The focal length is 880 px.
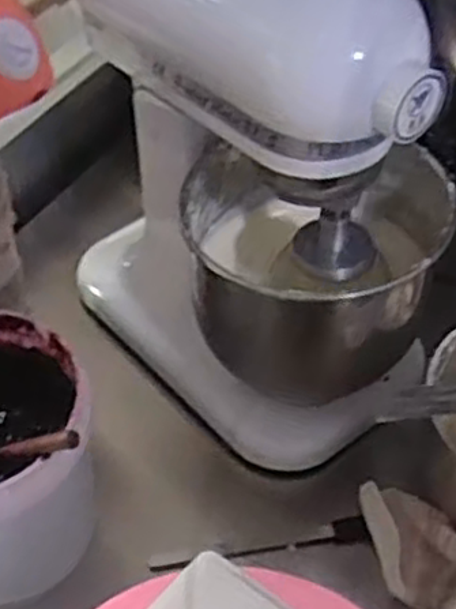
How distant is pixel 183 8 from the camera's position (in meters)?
0.713

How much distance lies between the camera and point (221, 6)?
2.243ft

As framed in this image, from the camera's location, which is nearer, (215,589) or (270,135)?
(215,589)

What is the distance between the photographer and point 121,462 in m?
1.041

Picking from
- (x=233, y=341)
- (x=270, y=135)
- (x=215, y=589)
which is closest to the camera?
(x=215, y=589)

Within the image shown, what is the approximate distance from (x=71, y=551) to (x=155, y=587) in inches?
5.42

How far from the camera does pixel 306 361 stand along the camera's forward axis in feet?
2.525

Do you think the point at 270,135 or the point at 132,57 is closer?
the point at 270,135

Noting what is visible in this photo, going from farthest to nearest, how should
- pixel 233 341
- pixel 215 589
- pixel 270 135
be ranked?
pixel 233 341, pixel 270 135, pixel 215 589

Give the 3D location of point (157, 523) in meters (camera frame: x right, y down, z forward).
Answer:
(-0.088, 0.275, 1.084)

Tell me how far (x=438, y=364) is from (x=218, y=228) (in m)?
0.241

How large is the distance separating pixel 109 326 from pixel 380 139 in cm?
41.1

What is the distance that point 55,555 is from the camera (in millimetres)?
723

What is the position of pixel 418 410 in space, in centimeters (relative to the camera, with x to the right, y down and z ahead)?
(15.6, 8.9, 73.9)

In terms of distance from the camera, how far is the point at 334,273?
2.426ft

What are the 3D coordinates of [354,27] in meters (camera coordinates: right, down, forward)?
(0.083, -0.182, 0.625)

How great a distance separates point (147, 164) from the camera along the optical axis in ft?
2.929

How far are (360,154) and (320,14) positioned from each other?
9.8cm

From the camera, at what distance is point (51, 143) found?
3.730ft

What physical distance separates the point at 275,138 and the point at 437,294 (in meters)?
0.394

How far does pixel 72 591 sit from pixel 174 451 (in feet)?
0.655

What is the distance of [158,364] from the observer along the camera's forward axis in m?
0.898
